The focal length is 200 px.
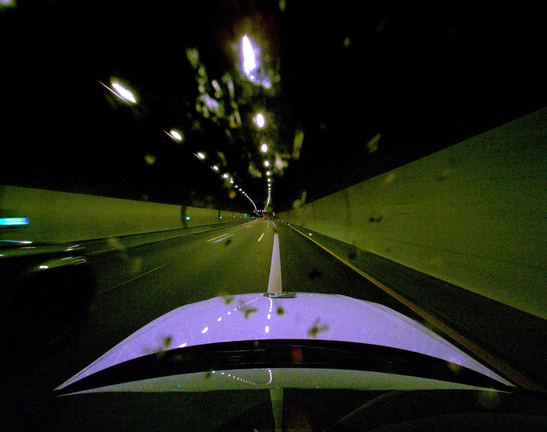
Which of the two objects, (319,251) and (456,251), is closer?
(456,251)

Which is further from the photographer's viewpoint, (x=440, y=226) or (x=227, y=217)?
(x=227, y=217)

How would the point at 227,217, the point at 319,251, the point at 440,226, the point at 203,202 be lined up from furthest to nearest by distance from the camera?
the point at 227,217 → the point at 203,202 → the point at 319,251 → the point at 440,226

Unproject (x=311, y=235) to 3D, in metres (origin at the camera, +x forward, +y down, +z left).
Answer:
(16.28, 1.61, -2.73)

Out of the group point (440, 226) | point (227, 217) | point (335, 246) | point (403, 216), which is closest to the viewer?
point (440, 226)

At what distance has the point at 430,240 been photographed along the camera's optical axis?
5336mm

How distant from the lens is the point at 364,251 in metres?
8.82

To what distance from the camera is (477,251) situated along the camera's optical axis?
408 cm

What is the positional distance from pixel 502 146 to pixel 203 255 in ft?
28.5

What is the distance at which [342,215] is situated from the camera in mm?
12545

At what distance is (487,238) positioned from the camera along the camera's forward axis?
3.90 m

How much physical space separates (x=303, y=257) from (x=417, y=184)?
13.9ft

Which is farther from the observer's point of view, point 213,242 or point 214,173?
point 214,173

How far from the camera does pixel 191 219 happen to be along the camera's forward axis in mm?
31088

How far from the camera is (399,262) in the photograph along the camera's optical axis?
6.38 m

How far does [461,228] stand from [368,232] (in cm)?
449

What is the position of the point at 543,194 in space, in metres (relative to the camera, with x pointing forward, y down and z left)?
(3.08, -0.30, -4.01)

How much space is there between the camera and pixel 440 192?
4991mm

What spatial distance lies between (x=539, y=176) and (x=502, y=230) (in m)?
1.02

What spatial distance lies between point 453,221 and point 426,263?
4.20ft

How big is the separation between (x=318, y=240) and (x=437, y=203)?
7559mm

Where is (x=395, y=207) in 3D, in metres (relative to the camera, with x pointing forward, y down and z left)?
(6.95, -0.23, -4.02)

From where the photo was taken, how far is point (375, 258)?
24.0 feet
